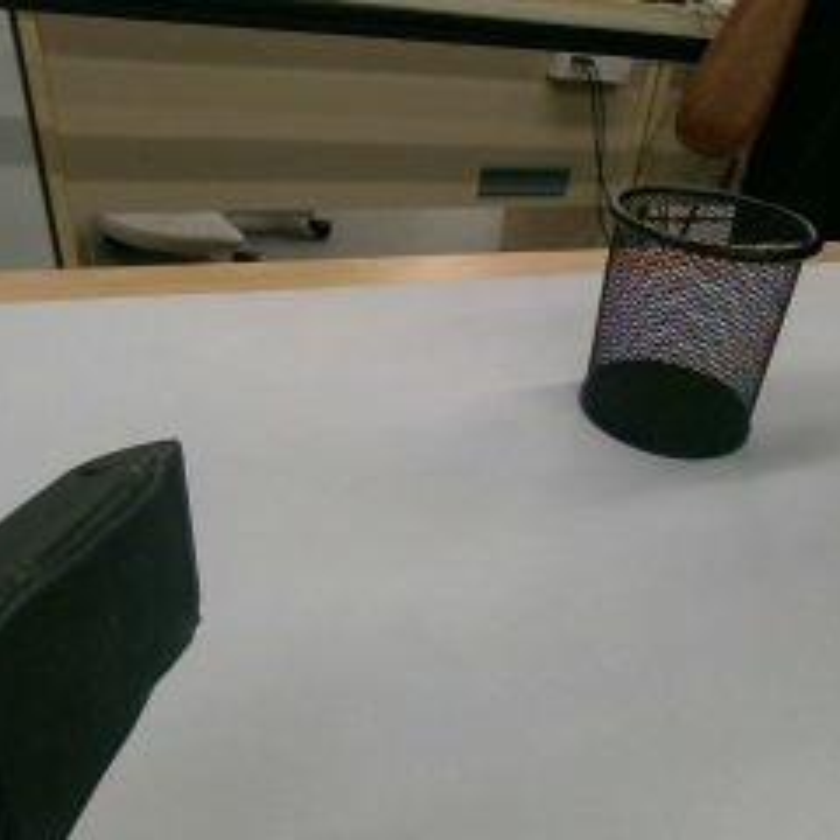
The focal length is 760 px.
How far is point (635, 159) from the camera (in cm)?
165.5
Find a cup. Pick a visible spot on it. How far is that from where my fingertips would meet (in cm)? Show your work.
Where the fingertips would meet: pixel (541, 470), depth ≈ 11.4 cm
Cup: pixel (684, 393), depth ≈ 32.6 cm
Forward = object depth - fingertip depth = 32.6 - 11.4 = 21.2 cm
Right of the fingertips ≈ 7.9 cm
Down from the fingertips ≈ -1.9 cm
Total distance = √(forward² + right² + down²) = √(21.2² + 7.9² + (-1.9)²) = 22.7 cm
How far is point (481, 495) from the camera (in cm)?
30.0
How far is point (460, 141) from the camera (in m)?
1.508
